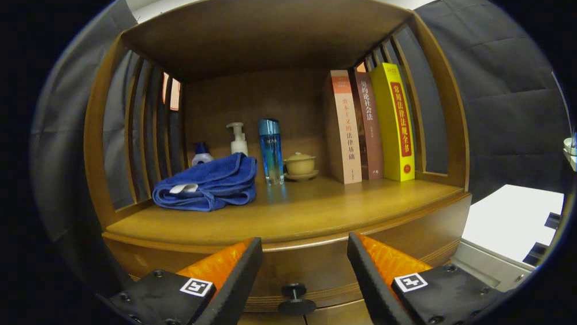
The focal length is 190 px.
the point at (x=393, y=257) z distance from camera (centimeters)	9.1
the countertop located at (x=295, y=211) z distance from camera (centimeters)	24.2
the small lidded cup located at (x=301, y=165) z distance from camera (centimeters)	44.6
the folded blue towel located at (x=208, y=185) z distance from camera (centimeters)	27.9
